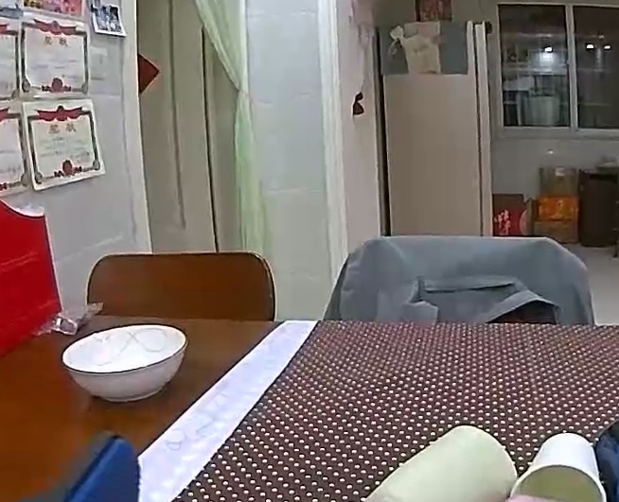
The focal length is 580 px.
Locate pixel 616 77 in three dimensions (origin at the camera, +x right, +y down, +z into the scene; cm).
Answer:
(267.6, -157.2, 448.7)

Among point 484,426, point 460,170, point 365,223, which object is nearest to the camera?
point 484,426

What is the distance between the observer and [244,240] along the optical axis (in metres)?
2.604

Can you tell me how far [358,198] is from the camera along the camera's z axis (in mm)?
3041

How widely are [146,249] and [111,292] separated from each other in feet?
1.840

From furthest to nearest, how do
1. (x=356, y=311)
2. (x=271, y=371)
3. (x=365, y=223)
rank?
(x=365, y=223), (x=356, y=311), (x=271, y=371)

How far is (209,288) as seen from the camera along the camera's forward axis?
3.805 ft

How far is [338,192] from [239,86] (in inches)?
25.20

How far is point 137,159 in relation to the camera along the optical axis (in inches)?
67.61

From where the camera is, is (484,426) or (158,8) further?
(158,8)

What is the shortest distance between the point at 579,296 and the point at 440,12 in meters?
3.489

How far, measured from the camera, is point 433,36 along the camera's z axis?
148.28 inches

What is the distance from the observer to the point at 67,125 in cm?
138.7

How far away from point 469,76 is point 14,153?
3.255 metres

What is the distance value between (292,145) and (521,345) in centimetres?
190.9

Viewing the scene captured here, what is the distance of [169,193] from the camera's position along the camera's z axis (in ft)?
8.418

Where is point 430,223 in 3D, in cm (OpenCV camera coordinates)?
(84.9, -19.6, 405.7)

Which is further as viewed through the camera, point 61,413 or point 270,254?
point 270,254

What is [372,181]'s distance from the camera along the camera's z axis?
3496mm

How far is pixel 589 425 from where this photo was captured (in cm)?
54.5

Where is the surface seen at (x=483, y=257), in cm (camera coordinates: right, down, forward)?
(34.2, 1.2, 111.5)

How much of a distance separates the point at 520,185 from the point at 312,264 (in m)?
2.985

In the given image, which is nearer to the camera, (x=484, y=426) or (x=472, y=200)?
(x=484, y=426)
